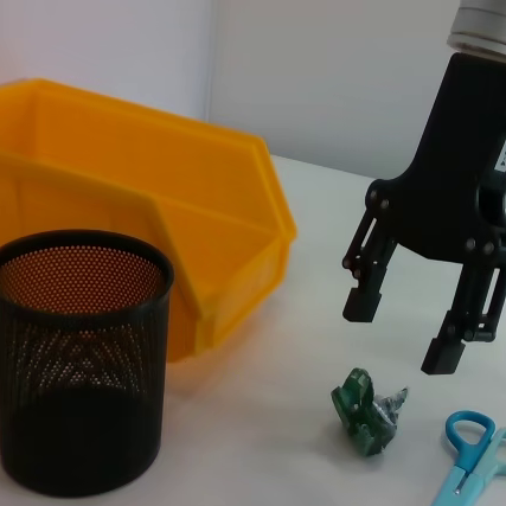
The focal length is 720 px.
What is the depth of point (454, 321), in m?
0.336
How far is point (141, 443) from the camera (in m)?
0.355
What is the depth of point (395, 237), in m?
0.343
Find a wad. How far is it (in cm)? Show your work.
Position in the image: (366, 409)
Opposite edges: (332, 398), (396, 427)
Size in the image = √((396 − 332)² + (427 − 398)²) = 70 px
True size ≈ 3.9 cm
Distance from the camera = focal length × true size ÷ size in the image = 720 × 3.9 ÷ 70 = 40.1 cm
